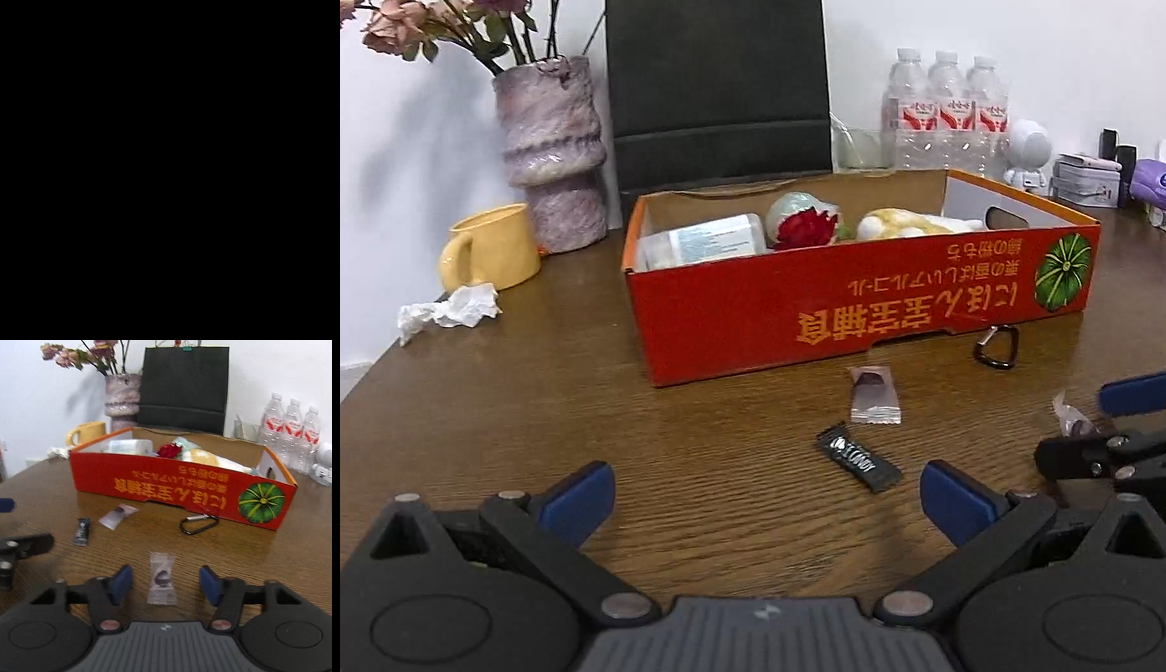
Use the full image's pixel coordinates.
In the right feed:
How far is the yellow mug at pixel (x=492, y=247) from the black candy packet at pixel (x=858, y=460)? Answer in cm.

43.0 centimetres

Next, the distance between the brown wooden table at pixel (x=482, y=418) and the crumpled tissue at pixel (x=450, y=309). Answer in cm.

19.3 centimetres

How far are the black paper bag at pixel (x=717, y=70) and the red cardboard box at pixel (x=861, y=295) from each other? Answer in cm.

37.3 centimetres

How far apart, point to point, are the spot at pixel (x=819, y=466) and the spot at pixel (x=728, y=436)? Answer in cm.

4.9 centimetres

How far is the black paper bag at pixel (x=717, y=70) from where the picture was taken? Answer in cm.

49.0 centimetres

For this image, determine the depth of the brown wooden table at pixel (x=482, y=418). Answer in cm.

26.2 centimetres

What's the camera's distance to the black candy packet at pixel (x=858, y=460)? Answer in cm.

20.4 centimetres

